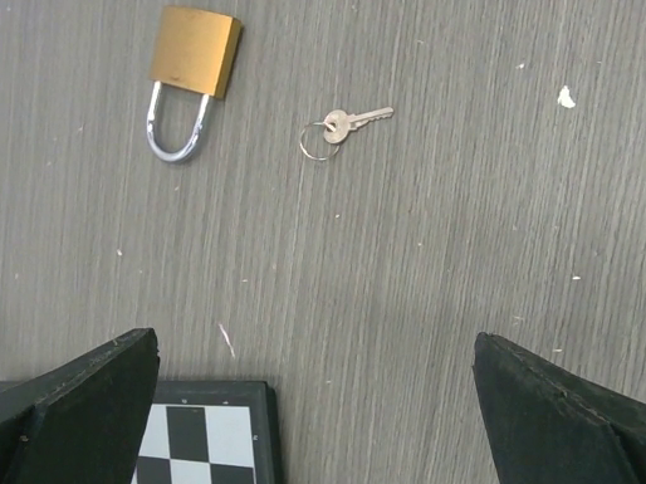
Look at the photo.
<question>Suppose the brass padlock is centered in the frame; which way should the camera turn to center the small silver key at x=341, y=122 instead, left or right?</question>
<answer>Right</answer>
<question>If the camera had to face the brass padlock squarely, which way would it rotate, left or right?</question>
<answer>Left</answer>
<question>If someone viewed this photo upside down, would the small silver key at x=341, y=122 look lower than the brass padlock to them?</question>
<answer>No</answer>
